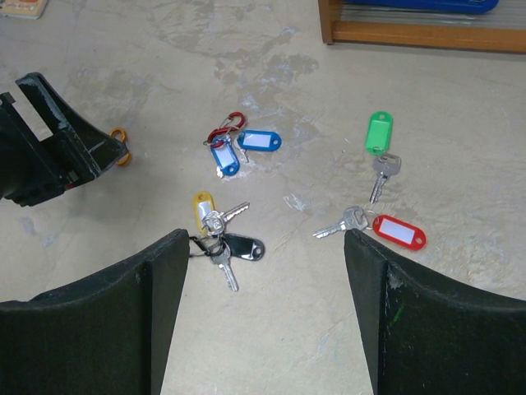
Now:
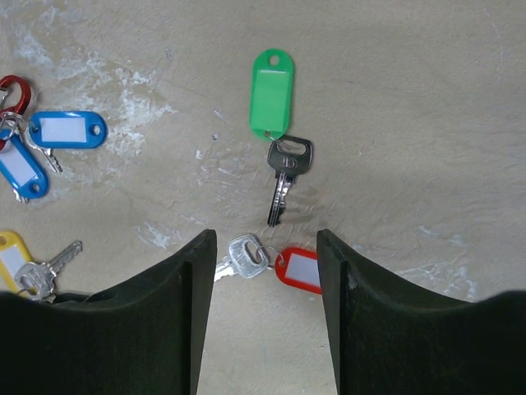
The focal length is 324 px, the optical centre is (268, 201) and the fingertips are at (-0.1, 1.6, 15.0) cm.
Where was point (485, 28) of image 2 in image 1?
[498, 110]
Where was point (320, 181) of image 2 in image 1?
[403, 180]
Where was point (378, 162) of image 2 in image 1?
[438, 172]
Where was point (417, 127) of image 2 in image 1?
[461, 155]
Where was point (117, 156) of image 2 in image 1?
[283, 157]
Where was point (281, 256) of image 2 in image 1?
[377, 219]
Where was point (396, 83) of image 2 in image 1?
[449, 132]
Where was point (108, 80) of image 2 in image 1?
[288, 119]
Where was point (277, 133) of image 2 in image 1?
[380, 151]
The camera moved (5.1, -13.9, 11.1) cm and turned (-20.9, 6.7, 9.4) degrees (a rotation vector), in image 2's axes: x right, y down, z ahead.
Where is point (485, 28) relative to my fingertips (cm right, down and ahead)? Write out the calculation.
Match in image 1: (498, 110)
Lens distortion: small
With the camera's turn undone = (498, 110) rotated by (20.9, -6.7, -9.4) degrees = (456, -67)
Disparity in y = -67 - 28 = -95 px
Pixels from centre = -67 - 201 = -268 px
Depth = (focal length · move down - pixels from centre · move ahead) / disparity = (324 · (-13.9) - (-268) · 11.1) / (-95) = (-4503.6 - (-2974.8)) / (-95) = -1528.8 / (-95) = 16.1 cm
Right of the camera ≈ 11.0 cm
Down from the camera ≈ -8.7 cm
From the fingertips = (right, down, depth) - fingertips = (11.0, -8.7, 16.1) - (-0.1, 1.6, 15.0) = (11.1, -10.3, 1.1) cm
Between the fingers? no
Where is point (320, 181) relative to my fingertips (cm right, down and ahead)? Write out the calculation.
Match in image 1: (403, 180)
Lens distortion: small
With the camera's turn undone = (403, 180) rotated by (20.9, -6.7, -9.4) degrees = (356, 36)
Disparity in y = 36 - 181 = -145 px
Pixels from centre = 36 - 201 = -165 px
Depth = (focal length · move down - pixels from centre · move ahead) / disparity = (324 · (-13.9) - (-165) · 11.1) / (-145) = (-4503.6 - (-1831.5)) / (-145) = -2672.1 / (-145) = 18.4 cm
Right of the camera = (x - centre x) · depth / focal length = (320 - 268) · 18.4 / 324 = 3.0 cm
Down from the camera = (y - centre y) · depth / focal length = (181 - 201) · 18.4 / 324 = -1.1 cm
From the fingertips = (right, down, depth) - fingertips = (3.0, -1.1, 18.4) - (-0.1, 1.6, 15.0) = (3.1, -2.7, 3.4) cm
Between the fingers? no
